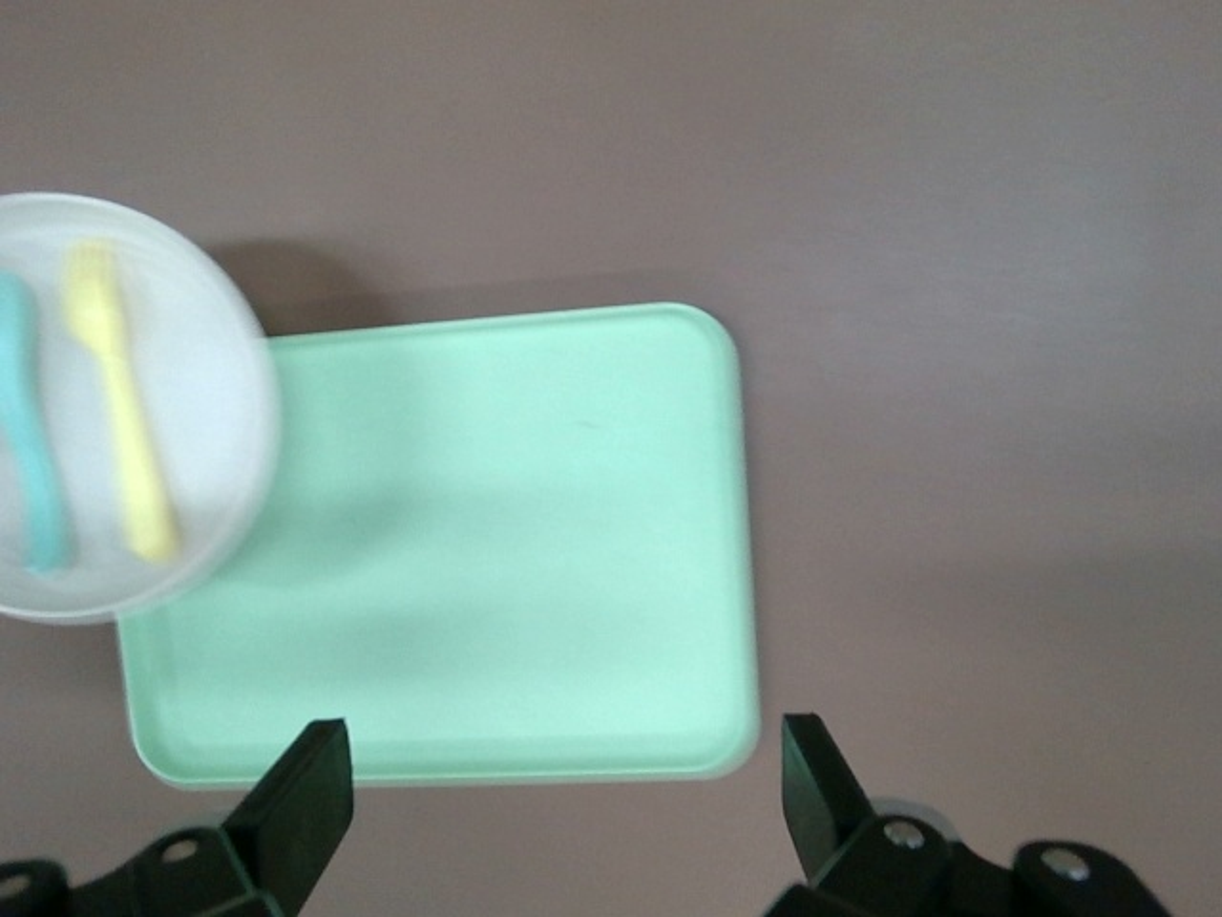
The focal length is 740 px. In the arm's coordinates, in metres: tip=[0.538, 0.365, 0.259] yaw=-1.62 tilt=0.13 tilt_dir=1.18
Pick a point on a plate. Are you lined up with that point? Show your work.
Plate: pixel (182, 411)
Spot straight below the gripper: (646, 534)
Error right in the picture ≈ -0.247 m
Error up in the picture ≈ 0.073 m
Picture right, in the arm's axes = (cos(yaw), sin(yaw)) = (cos(-1.62), sin(-1.62)) = (-0.049, -0.999)
Picture up, in the arm's axes = (-sin(yaw), cos(yaw)) = (0.999, -0.049)
Move = error right × picture right + error up × picture up = -0.247 × (-0.049, -0.999) + 0.073 × (0.999, -0.049) = (0.085, 0.243) m
New position = tip + move = (0.538, 0.365) + (0.085, 0.243) = (0.623, 0.608) m
Distance to move = √(0.085² + 0.243²) = 0.257 m
Lined up (within 0.02 m)? 0.257 ≥ 0.02, so no
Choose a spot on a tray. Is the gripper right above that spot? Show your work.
Tray: pixel (497, 554)
Spot straight below the gripper: (646, 534)
Error right in the picture ≈ -0.086 m
Error up in the picture ≈ -0.012 m
Picture right, in the arm's axes = (cos(yaw), sin(yaw)) = (cos(-1.62), sin(-1.62)) = (-0.049, -0.999)
Picture up, in the arm's axes = (-sin(yaw), cos(yaw)) = (0.999, -0.049)
Move = error right × picture right + error up × picture up = -0.086 × (-0.049, -0.999) + (-0.012) × (0.999, -0.049) = (-0.008, 0.087) m
New position = tip + move = (0.538, 0.365) + (-0.008, 0.087) = (0.530, 0.452) m
Distance to move = √((-0.008)² + 0.087²) = 0.087 m
Lined up (within 0.02 m)? 0.087 ≥ 0.02, so no
